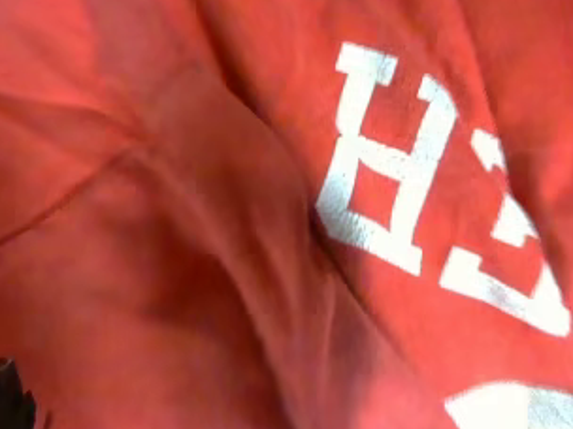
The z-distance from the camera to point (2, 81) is 6.7 in.
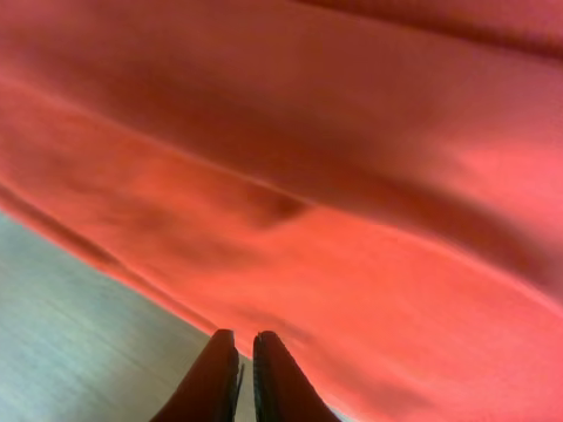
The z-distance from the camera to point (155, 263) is 5.9 in.
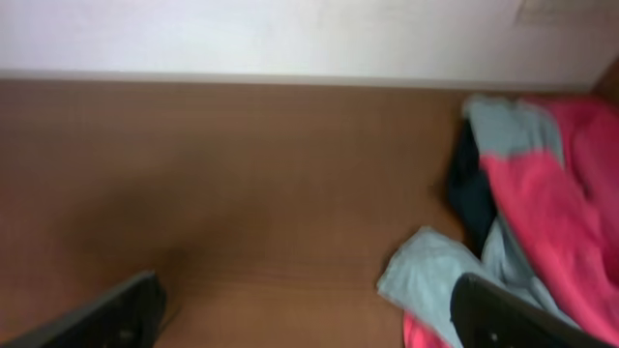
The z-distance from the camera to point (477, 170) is 15.9 in.
